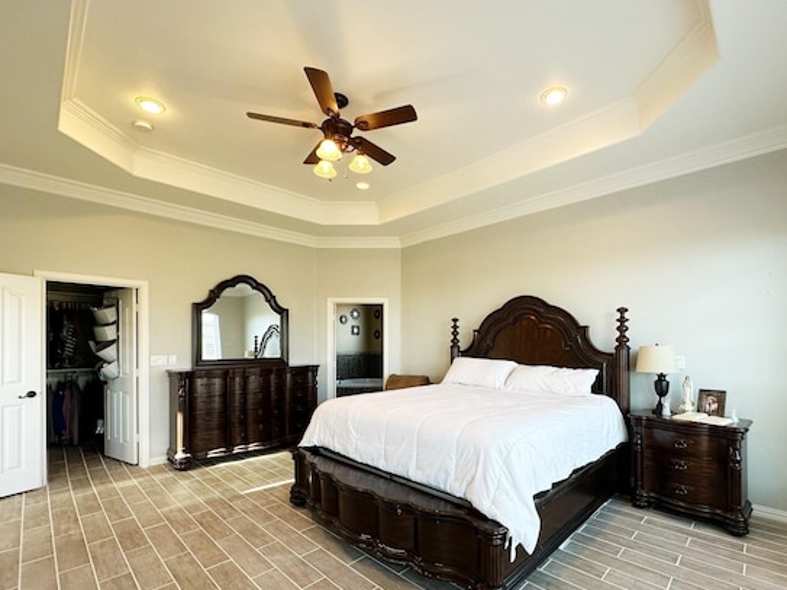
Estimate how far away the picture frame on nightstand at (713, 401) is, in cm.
321.9
